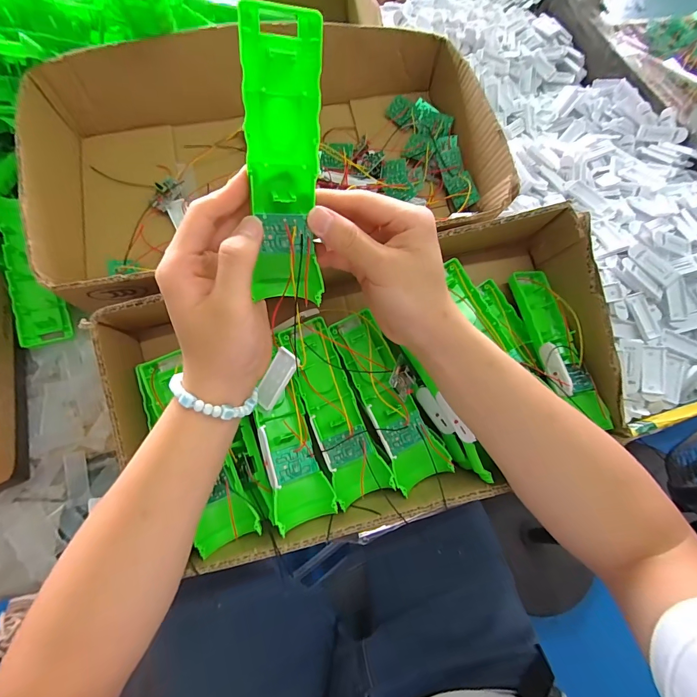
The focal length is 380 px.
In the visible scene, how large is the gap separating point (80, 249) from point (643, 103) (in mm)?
738

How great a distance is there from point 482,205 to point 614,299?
175 mm

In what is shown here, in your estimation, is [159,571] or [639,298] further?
[639,298]

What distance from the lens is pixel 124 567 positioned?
0.242 m

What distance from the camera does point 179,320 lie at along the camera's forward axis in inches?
8.76

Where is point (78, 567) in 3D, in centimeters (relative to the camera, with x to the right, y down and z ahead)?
(-16.1, 13.1, 23.3)

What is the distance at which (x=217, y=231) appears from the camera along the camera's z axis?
232mm

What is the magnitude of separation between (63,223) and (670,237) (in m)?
0.620

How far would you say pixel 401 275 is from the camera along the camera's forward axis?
23.8 centimetres

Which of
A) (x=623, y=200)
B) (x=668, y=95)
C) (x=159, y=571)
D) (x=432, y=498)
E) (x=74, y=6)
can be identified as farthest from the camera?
(x=668, y=95)

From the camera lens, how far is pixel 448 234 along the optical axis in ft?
1.048

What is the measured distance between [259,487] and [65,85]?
424 mm

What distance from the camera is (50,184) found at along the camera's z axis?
356 mm

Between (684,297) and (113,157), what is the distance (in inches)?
25.12

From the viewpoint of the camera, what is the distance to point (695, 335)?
1.304 feet

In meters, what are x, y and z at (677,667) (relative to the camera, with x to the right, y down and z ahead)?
(0.187, 0.181, 0.210)

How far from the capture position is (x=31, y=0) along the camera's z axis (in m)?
0.363

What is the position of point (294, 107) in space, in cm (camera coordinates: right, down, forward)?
(-3.0, -13.8, 21.6)

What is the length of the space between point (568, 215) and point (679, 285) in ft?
0.626

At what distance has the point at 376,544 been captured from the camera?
0.532 meters

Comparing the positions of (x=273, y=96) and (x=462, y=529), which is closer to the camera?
(x=273, y=96)

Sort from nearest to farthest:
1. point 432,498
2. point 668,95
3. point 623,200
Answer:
point 432,498, point 623,200, point 668,95

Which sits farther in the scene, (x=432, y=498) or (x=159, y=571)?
(x=432, y=498)
